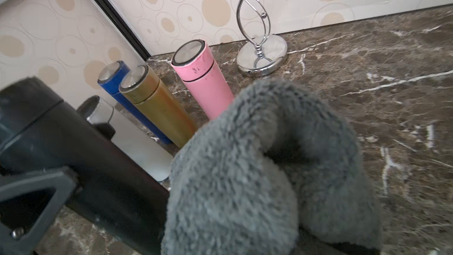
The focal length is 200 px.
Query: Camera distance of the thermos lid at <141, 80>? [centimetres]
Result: 31.4 centimetres
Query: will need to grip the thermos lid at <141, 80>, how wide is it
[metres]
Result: 0.059 metres
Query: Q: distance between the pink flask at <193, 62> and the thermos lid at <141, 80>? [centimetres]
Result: 9.7 centimetres
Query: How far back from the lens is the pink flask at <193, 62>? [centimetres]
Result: 27.9 centimetres
